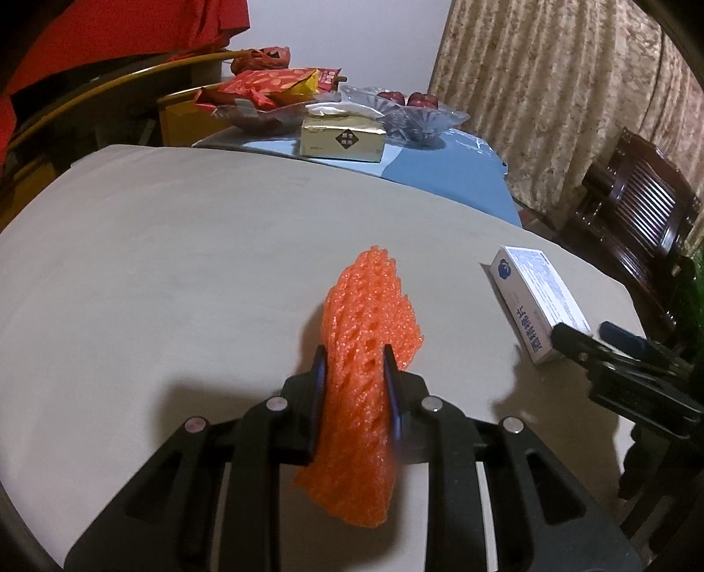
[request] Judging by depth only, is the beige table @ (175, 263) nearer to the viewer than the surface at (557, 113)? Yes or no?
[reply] yes
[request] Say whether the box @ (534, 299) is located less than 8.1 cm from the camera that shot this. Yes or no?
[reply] no
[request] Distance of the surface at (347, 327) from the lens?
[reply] 11.4 cm
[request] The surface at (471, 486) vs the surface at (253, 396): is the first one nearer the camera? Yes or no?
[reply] yes
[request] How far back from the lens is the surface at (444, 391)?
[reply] 15.1 cm
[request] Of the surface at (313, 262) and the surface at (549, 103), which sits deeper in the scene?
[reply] the surface at (549, 103)
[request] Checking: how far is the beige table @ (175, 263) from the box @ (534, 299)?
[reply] 28.9 cm
